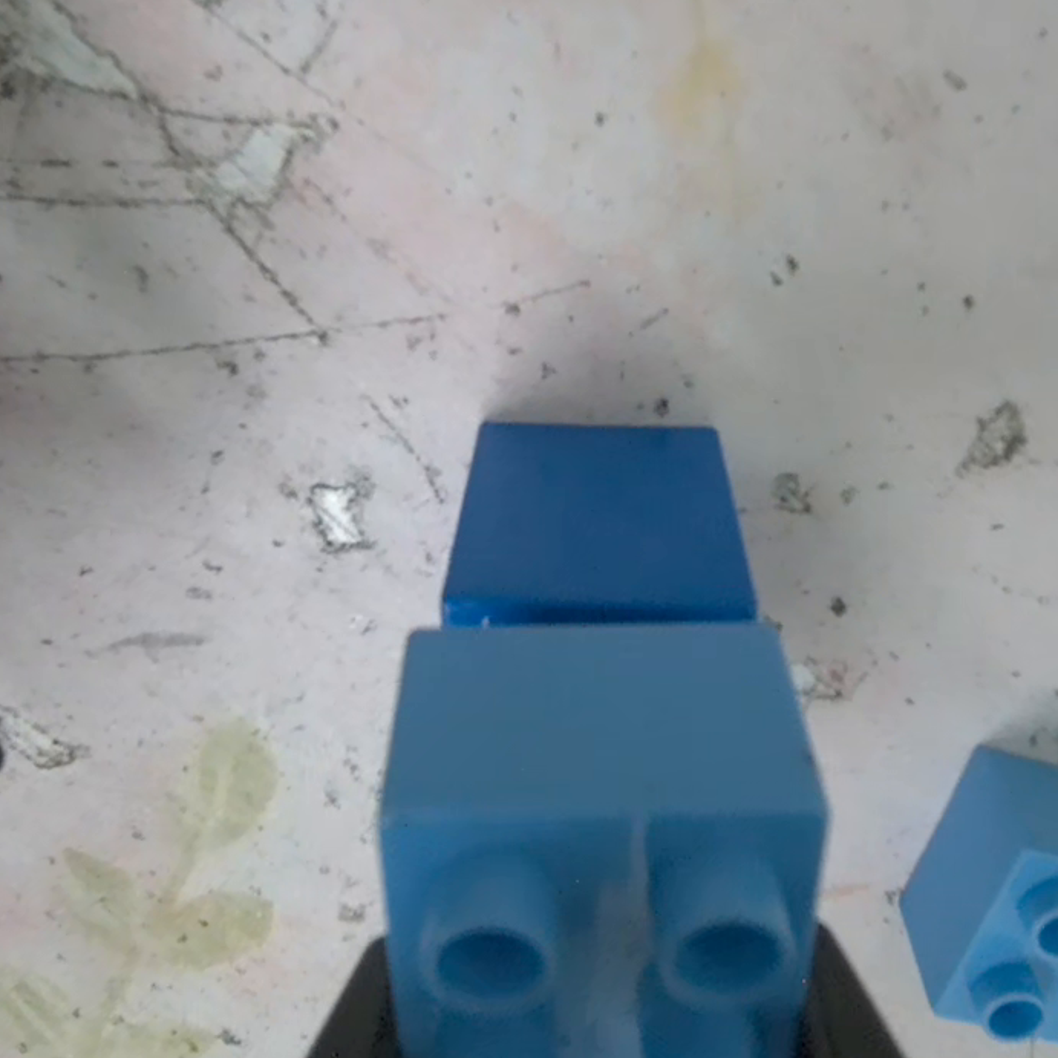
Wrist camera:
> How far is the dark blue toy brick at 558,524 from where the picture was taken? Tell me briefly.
11.5 cm from the camera.
